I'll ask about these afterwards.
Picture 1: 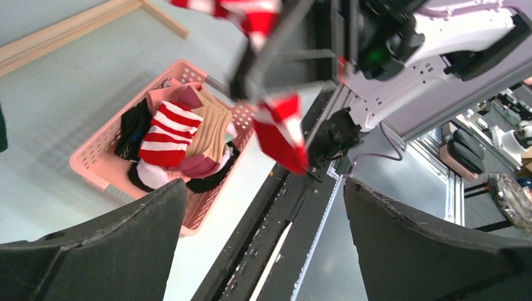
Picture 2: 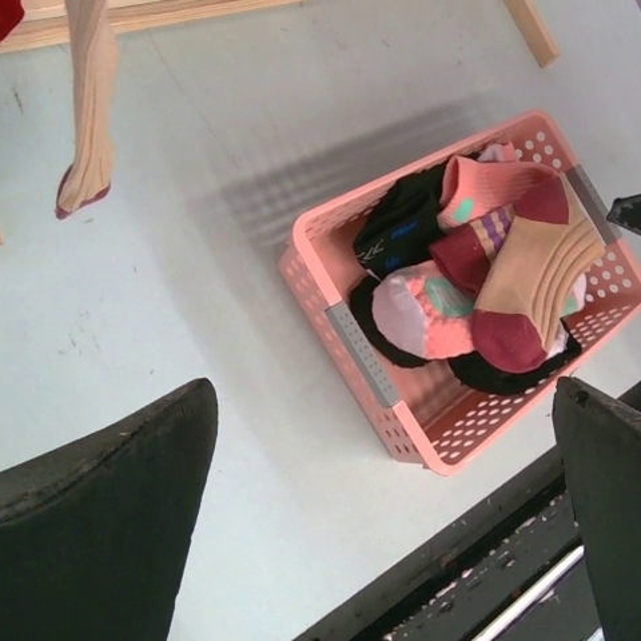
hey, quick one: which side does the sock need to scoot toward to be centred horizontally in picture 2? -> left
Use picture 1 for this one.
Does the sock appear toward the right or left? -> left
